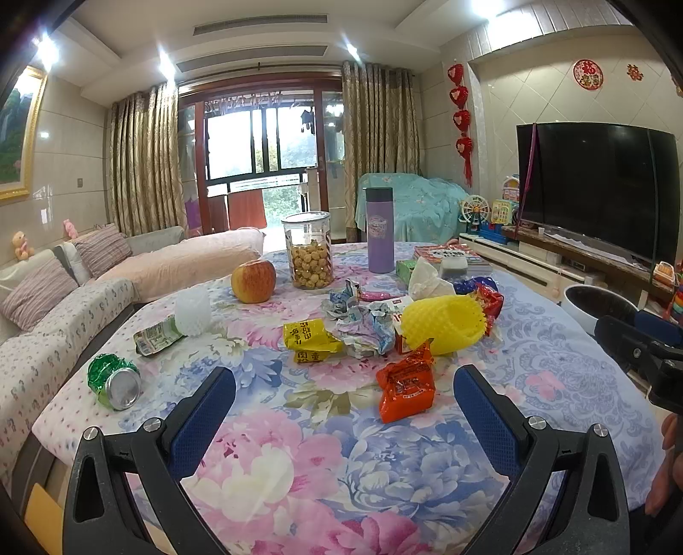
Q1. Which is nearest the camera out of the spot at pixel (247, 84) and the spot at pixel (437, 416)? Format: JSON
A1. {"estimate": "spot at pixel (437, 416)"}

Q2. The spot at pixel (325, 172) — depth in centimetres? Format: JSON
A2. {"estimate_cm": 262}

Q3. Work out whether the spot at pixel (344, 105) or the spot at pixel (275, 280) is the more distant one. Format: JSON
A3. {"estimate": "spot at pixel (344, 105)"}

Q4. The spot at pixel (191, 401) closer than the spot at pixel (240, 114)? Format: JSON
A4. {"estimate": true}

